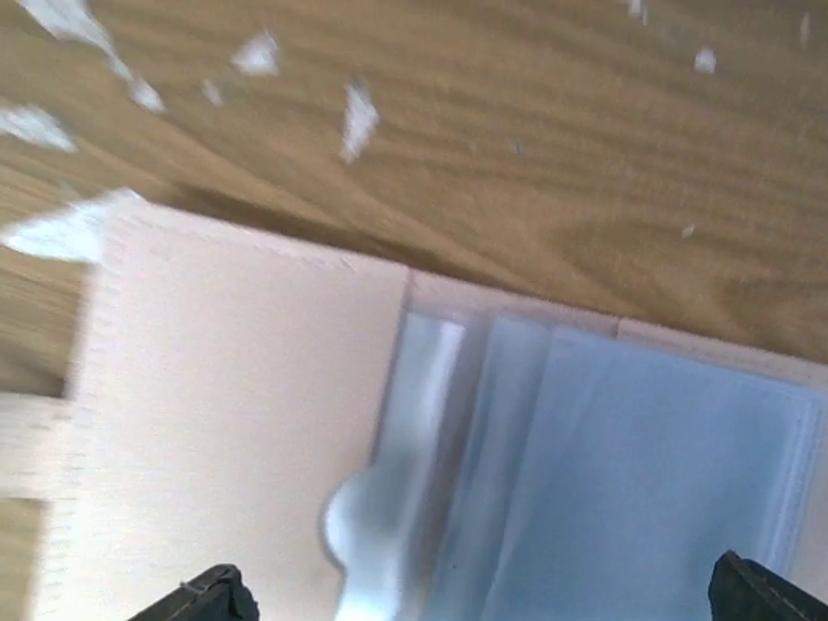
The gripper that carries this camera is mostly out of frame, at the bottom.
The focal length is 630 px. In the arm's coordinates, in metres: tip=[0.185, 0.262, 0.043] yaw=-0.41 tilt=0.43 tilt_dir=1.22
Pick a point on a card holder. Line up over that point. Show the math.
Card holder: at (232, 395)
Where the gripper would land: (487, 550)
Offset right in the picture ~ -0.053 m
Offset up in the picture ~ 0.030 m
Picture right, in the arm's axes = (cos(yaw), sin(yaw)) = (cos(-0.41), sin(-0.41)) = (0.917, -0.399)
Picture up, in the arm's axes = (-sin(yaw), cos(yaw)) = (0.399, 0.917)
Move = offset right * picture right + offset up * picture up = -0.053 * (0.917, -0.399) + 0.030 * (0.399, 0.917) = (-0.037, 0.049) m
Target = tip + move = (0.185, 0.262) + (-0.037, 0.049) = (0.148, 0.311) m
Distance to move = sqrt((-0.037)**2 + 0.049**2) = 0.061 m
Lined up before the move (within 0.02 m)? 0.061 >= 0.02, so no
